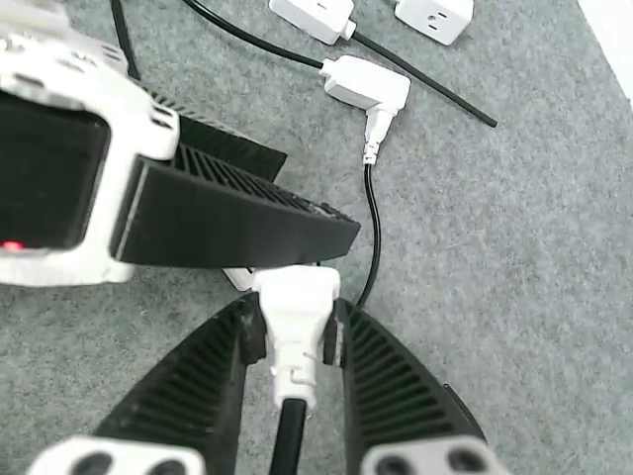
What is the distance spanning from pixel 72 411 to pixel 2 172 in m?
0.19

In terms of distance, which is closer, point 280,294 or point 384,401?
point 384,401

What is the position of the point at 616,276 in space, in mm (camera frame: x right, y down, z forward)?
(236, 32, 365)

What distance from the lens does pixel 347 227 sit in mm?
136

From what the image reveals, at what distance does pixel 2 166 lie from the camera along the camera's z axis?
0.08m

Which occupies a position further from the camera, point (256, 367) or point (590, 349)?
point (590, 349)

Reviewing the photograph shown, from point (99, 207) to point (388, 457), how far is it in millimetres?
72

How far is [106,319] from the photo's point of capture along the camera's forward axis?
0.766 ft

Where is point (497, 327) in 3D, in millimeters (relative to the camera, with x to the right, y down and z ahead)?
(122, 63, 317)

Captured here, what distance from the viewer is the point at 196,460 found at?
0.238 ft

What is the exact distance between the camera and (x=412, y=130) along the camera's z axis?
319 mm

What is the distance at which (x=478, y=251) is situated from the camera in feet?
1.05

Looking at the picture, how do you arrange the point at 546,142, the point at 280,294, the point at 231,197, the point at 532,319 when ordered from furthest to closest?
the point at 546,142
the point at 532,319
the point at 280,294
the point at 231,197

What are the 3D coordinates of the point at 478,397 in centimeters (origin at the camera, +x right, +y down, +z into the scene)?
(10.2, 10.8, 30.3)

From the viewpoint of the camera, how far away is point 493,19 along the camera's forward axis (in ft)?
1.19

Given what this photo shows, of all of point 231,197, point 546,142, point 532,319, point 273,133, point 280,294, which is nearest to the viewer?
point 231,197

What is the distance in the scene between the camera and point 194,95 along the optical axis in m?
0.27

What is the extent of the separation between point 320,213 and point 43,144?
0.07 meters

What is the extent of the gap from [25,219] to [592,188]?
401 millimetres

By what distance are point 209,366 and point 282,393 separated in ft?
0.08

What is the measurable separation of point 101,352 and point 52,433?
0.140 feet

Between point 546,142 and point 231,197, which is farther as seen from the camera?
point 546,142

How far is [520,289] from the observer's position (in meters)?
0.33
